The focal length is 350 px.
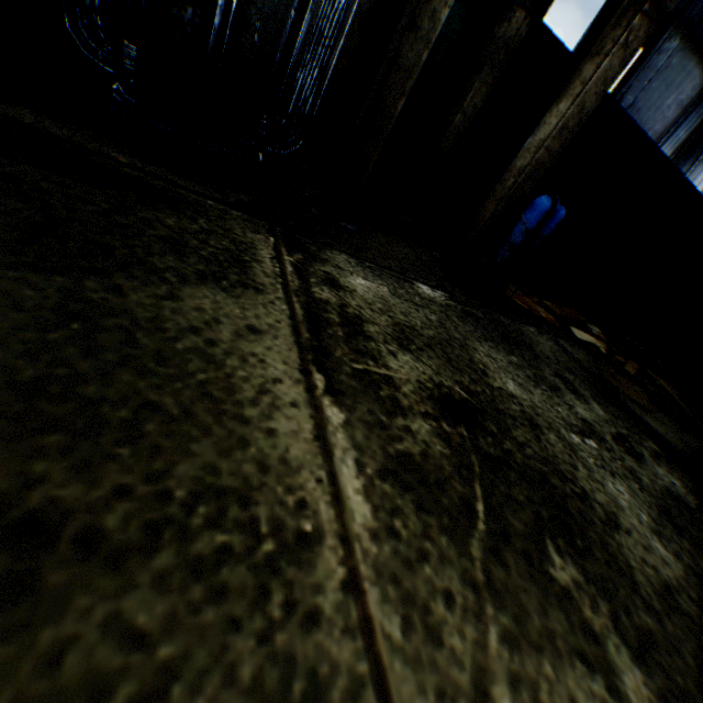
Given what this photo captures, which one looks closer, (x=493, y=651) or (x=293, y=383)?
(x=493, y=651)

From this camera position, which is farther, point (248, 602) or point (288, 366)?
point (288, 366)

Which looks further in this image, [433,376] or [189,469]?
[433,376]

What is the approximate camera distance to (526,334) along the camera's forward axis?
4520 mm

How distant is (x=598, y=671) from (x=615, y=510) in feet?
4.06

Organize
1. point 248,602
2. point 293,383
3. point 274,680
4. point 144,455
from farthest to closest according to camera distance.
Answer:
1. point 293,383
2. point 144,455
3. point 248,602
4. point 274,680

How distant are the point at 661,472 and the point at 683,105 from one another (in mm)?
24972

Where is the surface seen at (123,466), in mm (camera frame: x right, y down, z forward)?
(-672, 338, 1036)

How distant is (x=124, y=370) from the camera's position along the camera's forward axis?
1279 millimetres

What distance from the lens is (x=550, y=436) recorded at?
102 inches

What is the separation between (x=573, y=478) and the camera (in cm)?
229

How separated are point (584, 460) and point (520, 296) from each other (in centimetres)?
446

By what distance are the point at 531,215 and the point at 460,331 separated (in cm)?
197

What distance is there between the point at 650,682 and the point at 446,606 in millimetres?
955

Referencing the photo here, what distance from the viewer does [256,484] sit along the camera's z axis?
1.19m

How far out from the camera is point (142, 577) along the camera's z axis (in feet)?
2.85

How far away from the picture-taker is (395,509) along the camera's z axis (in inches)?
55.2

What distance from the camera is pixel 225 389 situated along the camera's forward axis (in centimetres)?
144

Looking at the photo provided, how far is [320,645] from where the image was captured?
94 centimetres

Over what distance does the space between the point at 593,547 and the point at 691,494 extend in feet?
6.99

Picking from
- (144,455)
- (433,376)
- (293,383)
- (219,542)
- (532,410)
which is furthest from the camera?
(532,410)

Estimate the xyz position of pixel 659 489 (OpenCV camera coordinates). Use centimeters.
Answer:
(248, 111, 283)

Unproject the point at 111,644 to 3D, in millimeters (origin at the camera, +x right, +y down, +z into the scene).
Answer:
(-518, 632, 758)
